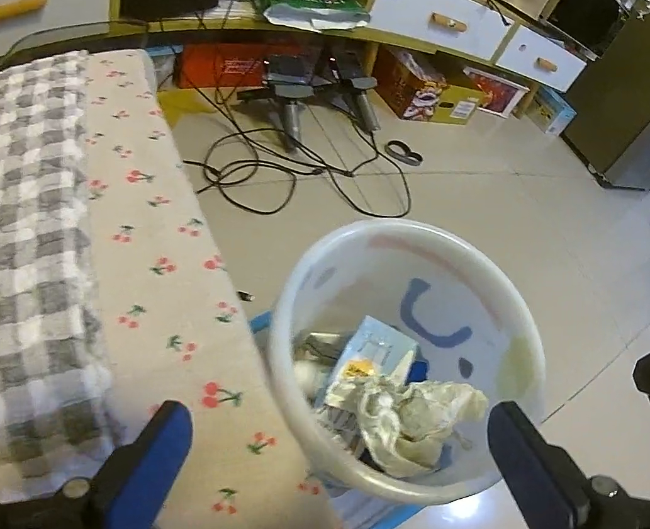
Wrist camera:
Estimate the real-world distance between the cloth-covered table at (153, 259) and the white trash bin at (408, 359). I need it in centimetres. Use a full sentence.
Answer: The real-world distance between the cloth-covered table at (153, 259) and the white trash bin at (408, 359) is approximately 20.2cm.
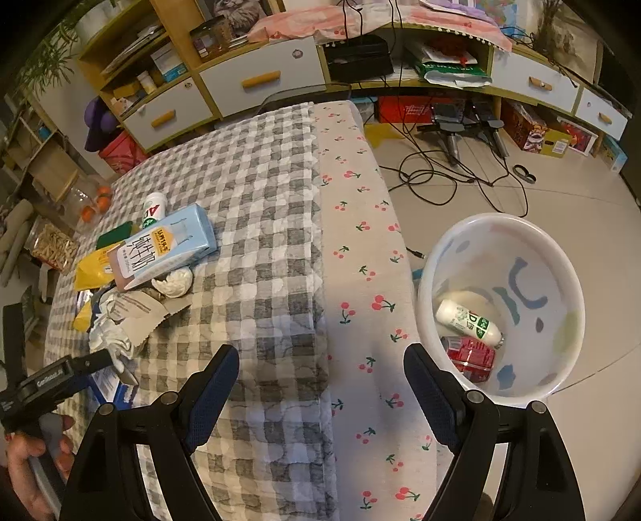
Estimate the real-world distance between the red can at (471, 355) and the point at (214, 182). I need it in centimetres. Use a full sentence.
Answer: The real-world distance between the red can at (471, 355) and the point at (214, 182) is approximately 41.4cm.
